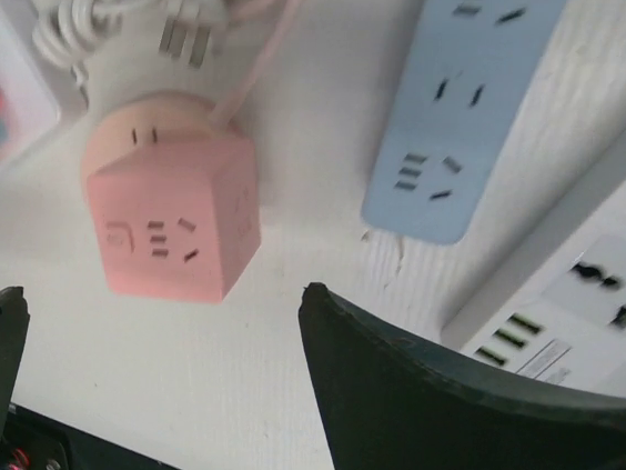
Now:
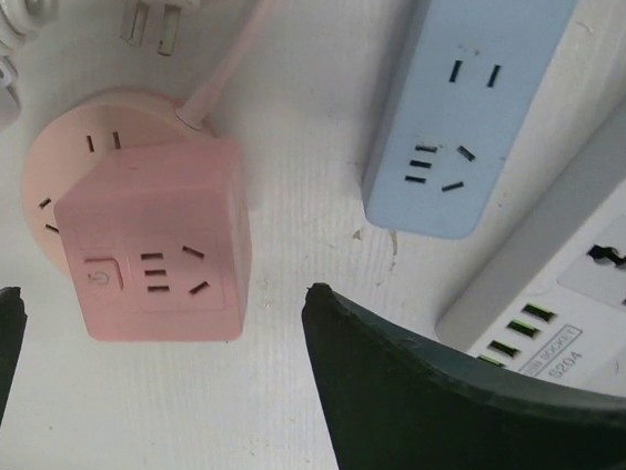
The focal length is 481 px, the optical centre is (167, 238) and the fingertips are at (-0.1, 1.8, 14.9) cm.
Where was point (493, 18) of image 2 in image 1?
[474, 43]
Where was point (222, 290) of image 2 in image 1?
[208, 259]
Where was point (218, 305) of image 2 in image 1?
[205, 271]
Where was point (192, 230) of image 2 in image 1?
[187, 207]
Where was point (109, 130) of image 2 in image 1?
[149, 126]
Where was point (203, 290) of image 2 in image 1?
[194, 258]
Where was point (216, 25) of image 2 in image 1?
[247, 43]
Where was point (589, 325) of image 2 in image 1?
[578, 342]
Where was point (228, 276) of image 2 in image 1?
[213, 248]
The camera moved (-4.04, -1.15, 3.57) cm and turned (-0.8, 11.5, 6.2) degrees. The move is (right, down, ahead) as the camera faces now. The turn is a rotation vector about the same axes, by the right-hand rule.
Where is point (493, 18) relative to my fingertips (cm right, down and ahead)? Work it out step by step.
Same point in image 1: (474, 43)
Lens distortion: small
Corrected for the turn = (474, 43) rotated by (0.8, -11.5, -6.2) degrees = (333, 29)
Shift in x = 333 - 493 = -160 px
Pixels from centre = 333 - 167 = 166 px
Depth = (focal length * move right - pixels from centre * move ahead) / shift = (481 * (-4.04) - 166 * 3.57) / (-160) = (-1943.24 - 592.62) / (-160) = -2535.86 / (-160) = 15.8 cm
Right of the camera ≈ 10.9 cm
Down from the camera ≈ -7.3 cm
Offset = (right, down, depth) - fingertips = (10.9, -7.3, 15.8) - (-0.1, 1.8, 14.9) = (11.0, -9.1, 0.9) cm
Between the fingers? no
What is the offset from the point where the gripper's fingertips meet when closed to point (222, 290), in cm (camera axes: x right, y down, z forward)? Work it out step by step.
Same point in image 1: (208, 259)
Lens distortion: small
Corrected for the turn = (208, 259) rotated by (0.8, -11.5, -6.2) degrees = (113, 253)
Shift in x = 113 - 222 = -109 px
Pixels from centre = 113 - 167 = -54 px
Depth = (focal length * move right - pixels from centre * move ahead) / shift = (481 * (-4.04) - (-54) * 3.57) / (-109) = (-1943.24 - (-192.78)) / (-109) = -1750.46 / (-109) = 16.1 cm
Right of the camera = (x - centre x) * depth / focal length = (222 - 167) * 16.1 / 481 = 1.8 cm
Down from the camera = (y - centre y) * depth / focal length = (290 - 238) * 16.1 / 481 = 1.7 cm
Offset = (right, down, depth) - fingertips = (1.8, 1.7, 16.1) - (-0.1, 1.8, 14.9) = (1.9, -0.1, 1.2) cm
Between the fingers? maybe
